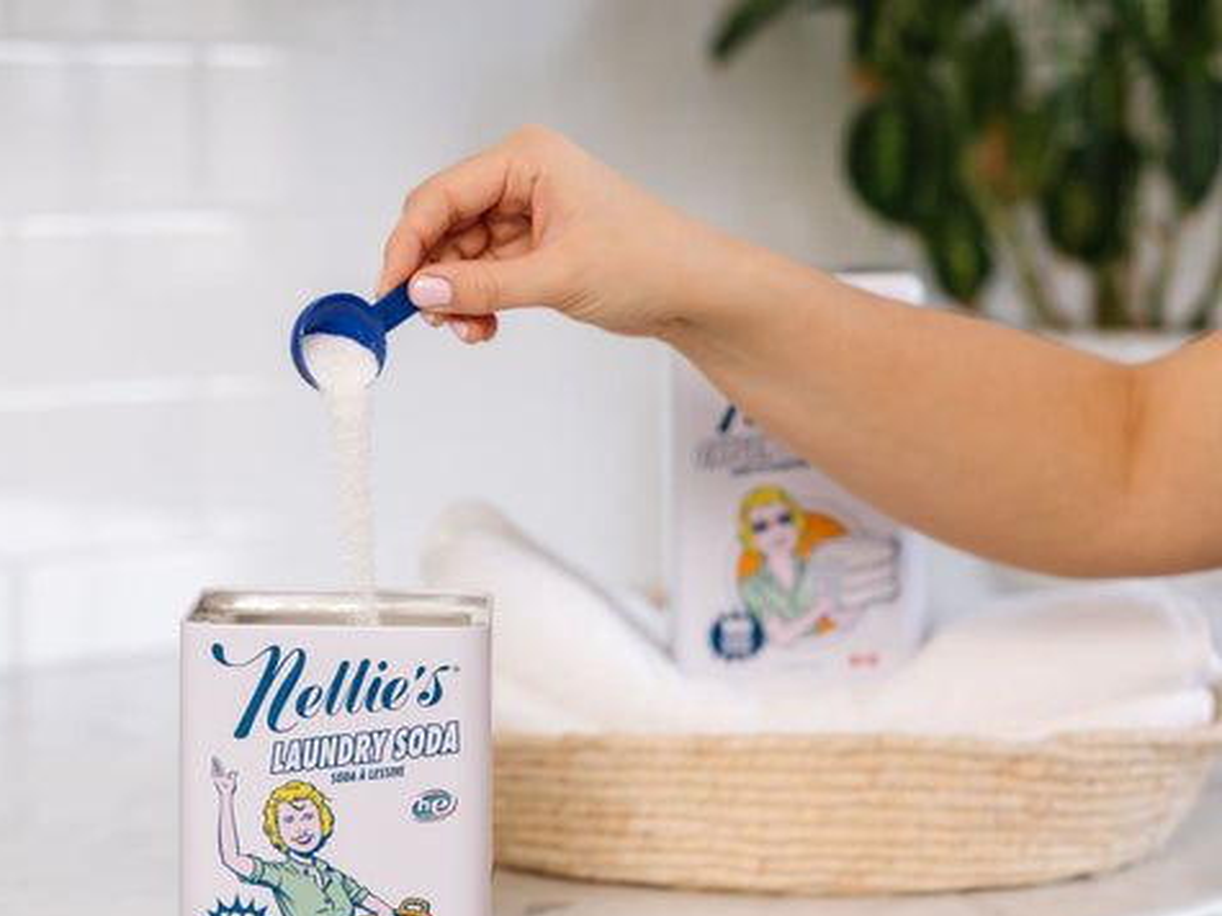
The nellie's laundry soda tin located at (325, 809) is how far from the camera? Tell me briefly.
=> It's 4.5 feet away.
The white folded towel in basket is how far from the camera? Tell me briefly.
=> It's 5.2 feet away.
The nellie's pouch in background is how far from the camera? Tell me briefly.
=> It's 5.3 feet away.
